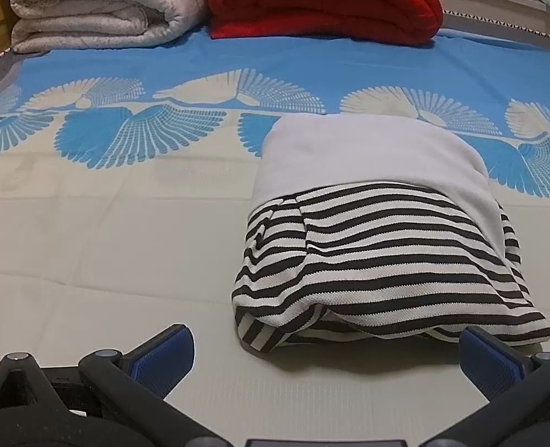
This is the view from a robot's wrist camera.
estimated depth of the folded striped garment at x=383, y=259 (metres): 0.28
depth to the bed at x=65, y=248 (metres): 0.40
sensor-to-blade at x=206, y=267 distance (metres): not in view
